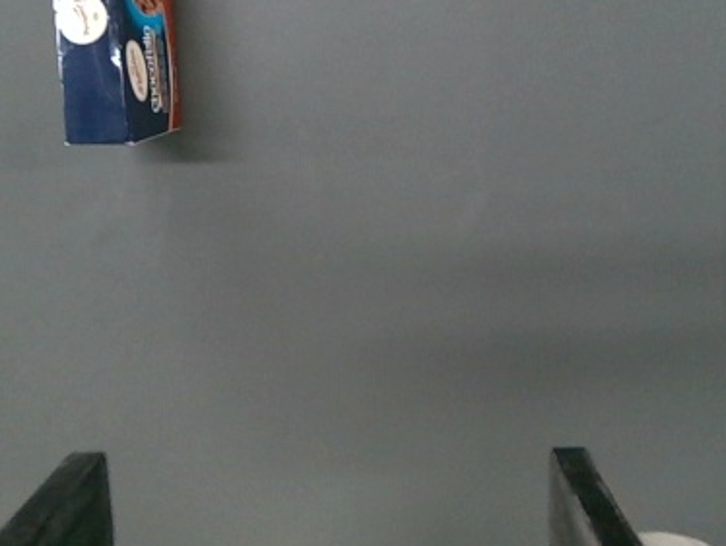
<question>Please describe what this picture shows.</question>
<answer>The picture shows a plain grey surface with a partly visible dark blue package near the top left, two dark gripper fingers at the bottom corners, and a sliver of a white object at the bottom right.</answer>
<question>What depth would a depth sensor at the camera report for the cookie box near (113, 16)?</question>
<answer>448 mm</answer>
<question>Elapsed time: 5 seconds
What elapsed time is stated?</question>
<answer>The stated elapsed time is 5 seconds.</answer>
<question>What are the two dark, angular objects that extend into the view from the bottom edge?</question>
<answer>They appear to be the fingers of the gripper.</answer>
